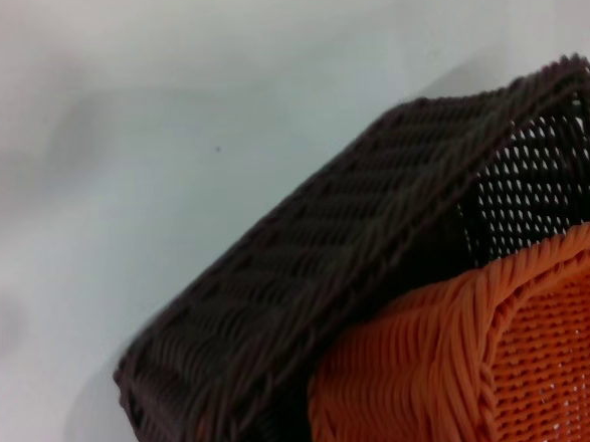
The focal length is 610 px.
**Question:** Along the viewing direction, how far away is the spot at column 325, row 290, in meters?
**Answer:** 0.204 meters.

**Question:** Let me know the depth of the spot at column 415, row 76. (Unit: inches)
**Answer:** About 14.4 inches from the camera.

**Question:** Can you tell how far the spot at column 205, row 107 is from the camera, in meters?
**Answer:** 0.272 meters, roughly.

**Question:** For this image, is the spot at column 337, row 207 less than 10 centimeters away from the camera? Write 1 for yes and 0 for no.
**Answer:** 0

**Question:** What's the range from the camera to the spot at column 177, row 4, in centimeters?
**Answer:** Around 25.5 centimeters.

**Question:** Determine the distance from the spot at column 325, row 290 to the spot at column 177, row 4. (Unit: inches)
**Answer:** That's roughly 5.4 inches.

